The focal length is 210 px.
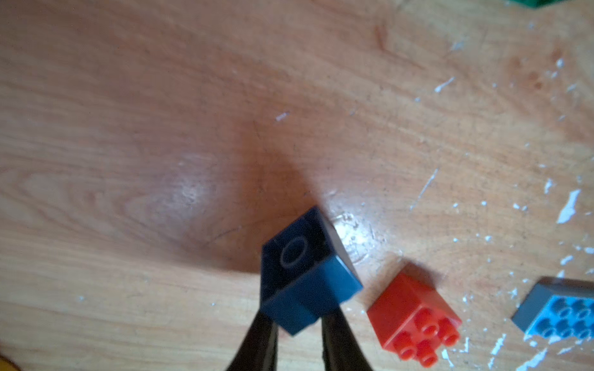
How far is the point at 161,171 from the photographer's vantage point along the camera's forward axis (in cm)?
8.3

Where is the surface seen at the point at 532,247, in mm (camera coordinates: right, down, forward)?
(136, 34, 125)

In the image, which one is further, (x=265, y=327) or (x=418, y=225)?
(x=418, y=225)

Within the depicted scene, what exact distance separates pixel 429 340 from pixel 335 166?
0.097 meters

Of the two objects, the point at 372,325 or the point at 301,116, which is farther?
the point at 372,325

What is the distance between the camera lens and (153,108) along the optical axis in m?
0.075

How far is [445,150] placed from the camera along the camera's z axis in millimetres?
96

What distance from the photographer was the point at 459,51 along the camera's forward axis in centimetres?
8.1

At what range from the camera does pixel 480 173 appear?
10.2 cm

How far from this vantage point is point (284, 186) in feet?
0.302

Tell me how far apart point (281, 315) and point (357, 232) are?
0.164ft

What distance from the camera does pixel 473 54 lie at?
0.082m

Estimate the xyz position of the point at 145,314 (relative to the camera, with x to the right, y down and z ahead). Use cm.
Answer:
(-7.4, 5.9, 10.6)

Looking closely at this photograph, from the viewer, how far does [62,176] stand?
0.260 feet

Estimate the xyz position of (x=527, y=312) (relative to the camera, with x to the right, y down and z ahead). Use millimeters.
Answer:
(149, 77, 141)

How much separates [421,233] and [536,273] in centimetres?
9.2

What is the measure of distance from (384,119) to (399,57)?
0.070 feet

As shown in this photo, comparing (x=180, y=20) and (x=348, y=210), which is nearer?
(x=180, y=20)

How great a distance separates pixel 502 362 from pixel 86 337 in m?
0.270

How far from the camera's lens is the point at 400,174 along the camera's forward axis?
3.82 inches

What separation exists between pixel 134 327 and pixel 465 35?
19.0 centimetres
